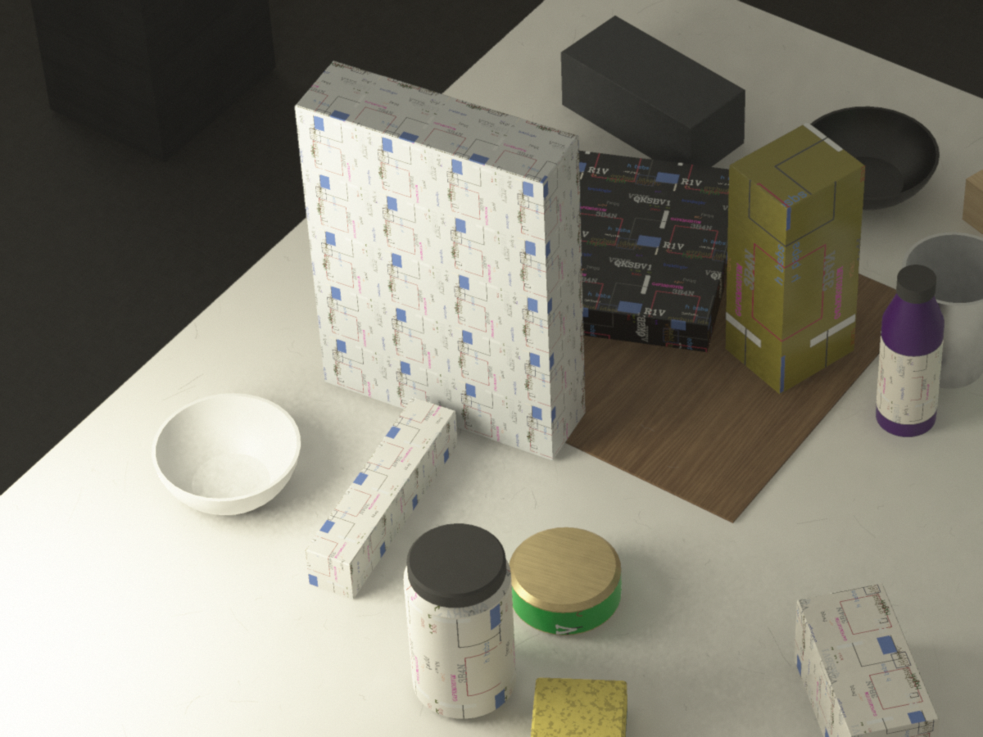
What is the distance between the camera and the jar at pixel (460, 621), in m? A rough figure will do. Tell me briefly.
About 2.2 m from the camera.
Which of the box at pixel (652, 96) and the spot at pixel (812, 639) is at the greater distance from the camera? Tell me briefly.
It's the box at pixel (652, 96).
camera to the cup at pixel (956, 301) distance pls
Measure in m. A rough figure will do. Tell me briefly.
It's 2.5 m away.
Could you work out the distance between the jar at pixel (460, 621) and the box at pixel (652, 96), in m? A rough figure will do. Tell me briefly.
The distance is about 0.7 m.
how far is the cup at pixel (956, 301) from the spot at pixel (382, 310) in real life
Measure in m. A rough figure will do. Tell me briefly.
Best guess: 0.5 m.
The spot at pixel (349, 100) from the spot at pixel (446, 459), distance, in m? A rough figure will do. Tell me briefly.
~0.3 m
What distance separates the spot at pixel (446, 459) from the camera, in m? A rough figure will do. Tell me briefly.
Close to 2.5 m.
